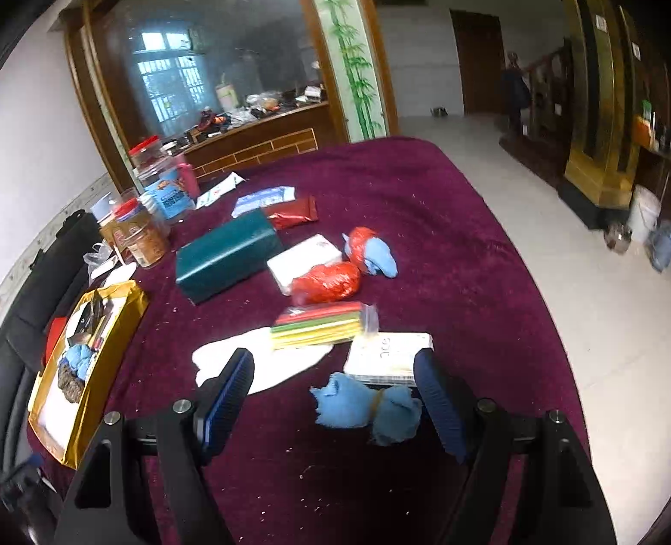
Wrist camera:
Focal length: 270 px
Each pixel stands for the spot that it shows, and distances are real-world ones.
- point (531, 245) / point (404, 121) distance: 10.3 ft
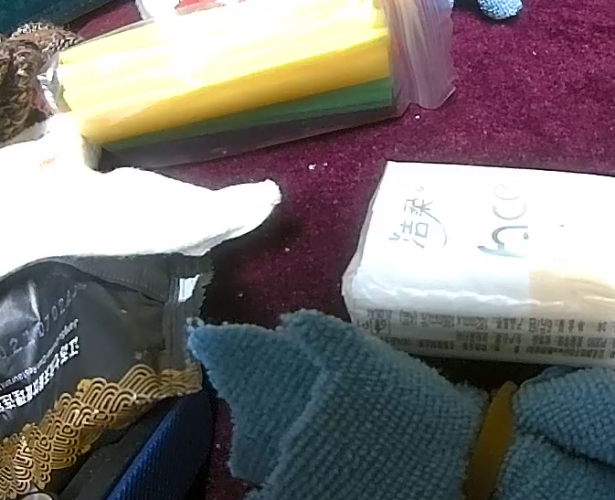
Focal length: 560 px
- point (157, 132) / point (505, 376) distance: 0.3 ft
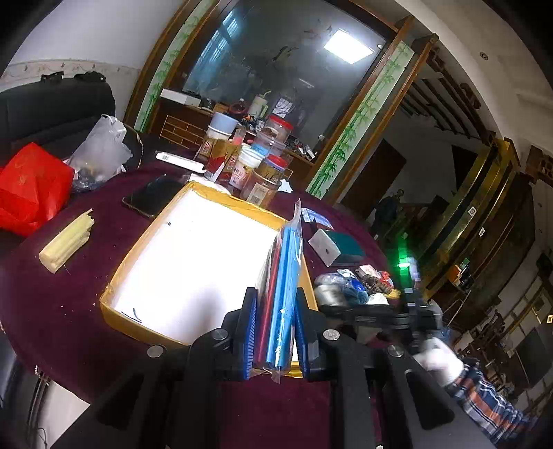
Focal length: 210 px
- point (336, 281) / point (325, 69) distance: 5.0 ft
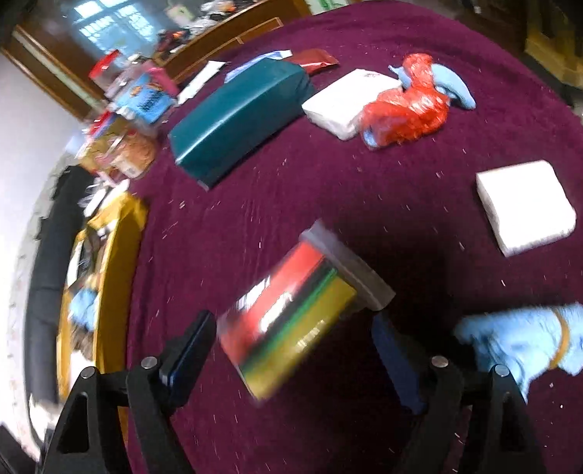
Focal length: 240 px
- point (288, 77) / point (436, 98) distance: 0.4 ft
